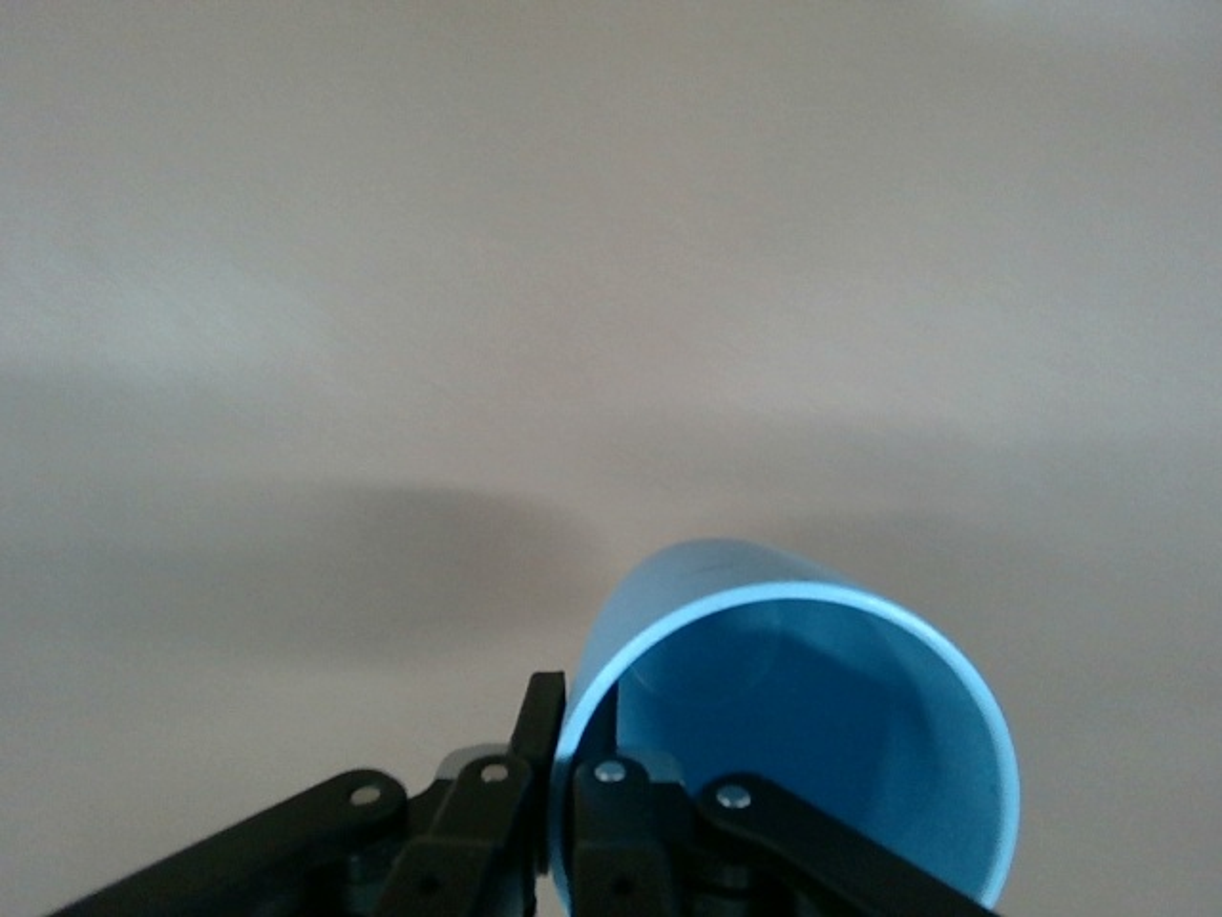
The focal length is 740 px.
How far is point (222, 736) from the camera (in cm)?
30.7
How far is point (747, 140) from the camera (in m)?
0.306
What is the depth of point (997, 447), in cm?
33.2
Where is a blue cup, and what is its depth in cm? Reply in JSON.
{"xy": [749, 660], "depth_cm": 24.4}
